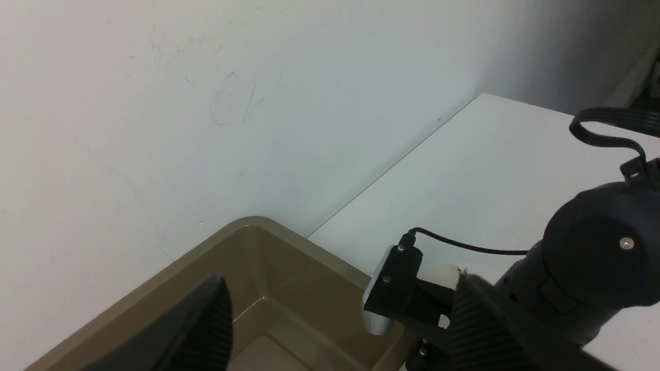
Need depth of the surface at 148,154 from the camera. [mm] Roughly is fine.
Answer: Close to 384 millimetres.
depth of the surface at 184,227
[mm] Roughly is fine.
Answer: It's 440 millimetres away.
Looking at this photo, what's the depth of the surface at 48,30 in mm? Roughly is fine.
Answer: It's about 300 millimetres away.
Can you tell how far the surface at 517,72 is from the camera in mm? Roughly is fine.
Answer: 872 millimetres.
